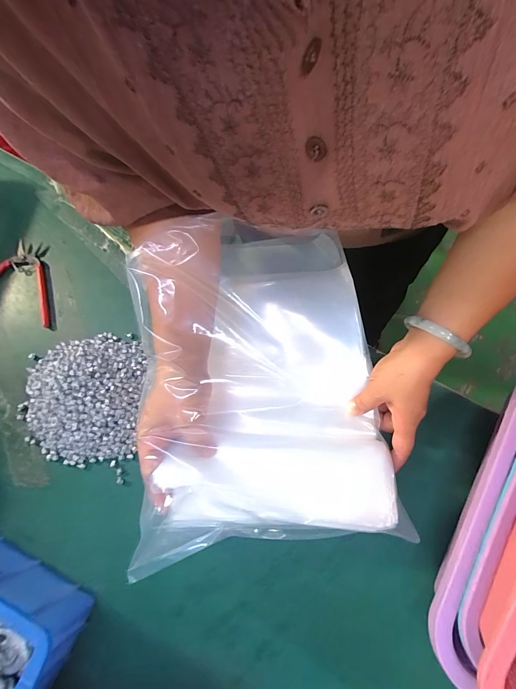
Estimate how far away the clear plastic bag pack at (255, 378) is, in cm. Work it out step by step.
Opposite edges: (170, 220), (170, 566)
Real size ≈ 40.4 cm
Size in pixels = 566 − 220 = 346 px
Focal length ≈ 310 px
Distance from the camera = focal length × real size / size in pixels = 310 × 40.4 / 346 = 36.2 cm
